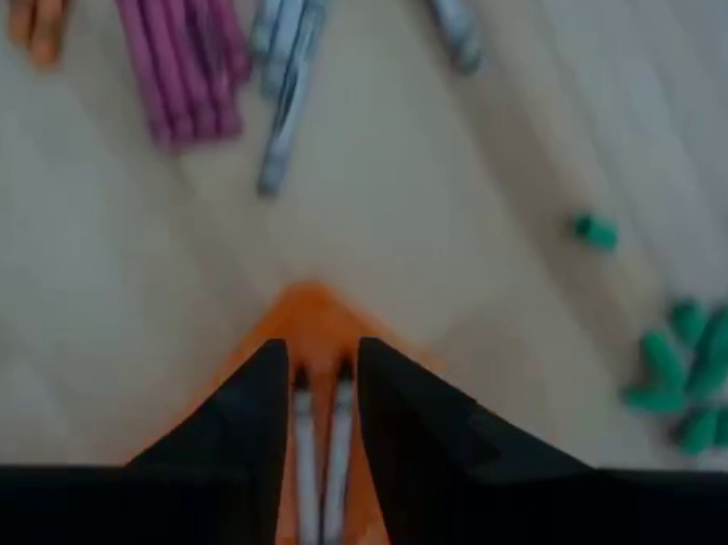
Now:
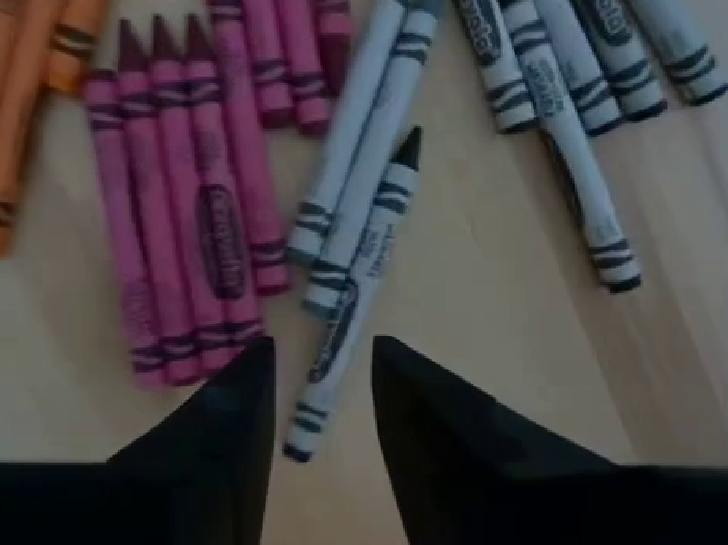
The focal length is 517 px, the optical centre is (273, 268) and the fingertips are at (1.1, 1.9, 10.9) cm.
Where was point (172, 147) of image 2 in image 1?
out of view
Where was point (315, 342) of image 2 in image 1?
[273, 115]
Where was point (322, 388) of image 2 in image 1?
[280, 141]
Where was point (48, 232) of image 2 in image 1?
[84, 47]
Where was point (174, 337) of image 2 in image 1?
[176, 110]
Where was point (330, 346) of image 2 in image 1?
[282, 110]
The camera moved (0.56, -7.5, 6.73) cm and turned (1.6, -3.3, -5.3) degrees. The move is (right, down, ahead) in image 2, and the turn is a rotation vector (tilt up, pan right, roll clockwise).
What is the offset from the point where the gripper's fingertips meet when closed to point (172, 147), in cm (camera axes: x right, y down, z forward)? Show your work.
In image 1: out of view, so can't triangulate
Depth by eye ≈ 12.8 cm
Right of the camera = (x − centre x) × depth / focal length = (172 − 273) × 12.8 / 517 = -2.5 cm
Down from the camera = (y − centre y) × depth / focal length = (147 − 268) × 12.8 / 517 = -3.0 cm
From the fingertips = (right, down, depth) − fingertips = (-2.5, -3.0, 12.8) − (1.1, 1.9, 10.9) = (-3.6, -4.9, 1.9) cm
Between the fingers? no
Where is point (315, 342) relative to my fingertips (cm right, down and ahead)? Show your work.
In image 1: (273, 115)
Lens distortion: small
Corrected for the turn = (273, 115) rotated by (-1.6, 3.3, 5.3) degrees = (316, 132)
Disparity in y = 132 − 342 = -210 px
Pixels from centre = 132 − 268 = -136 px
Depth = (focal length × move down − pixels from centre × move ahead) / disparity = (517 × (-7.5) − (-136) × 6.73) / (-210) = (-3877.5 − (-915.28)) / (-210) = -2962.22 / (-210) = 14.1 cm
Right of the camera = (x − centre x) × depth / focal length = (315 − 273) × 14.1 / 517 = 1.1 cm
Down from the camera = (y − centre y) × depth / focal length = (342 − 268) × 14.1 / 517 = 2.0 cm
From the fingertips = (right, down, depth) − fingertips = (1.1, 2.0, 14.1) − (1.1, 1.9, 10.9) = (0.0, 0.1, 3.2) cm
Between the fingers? no
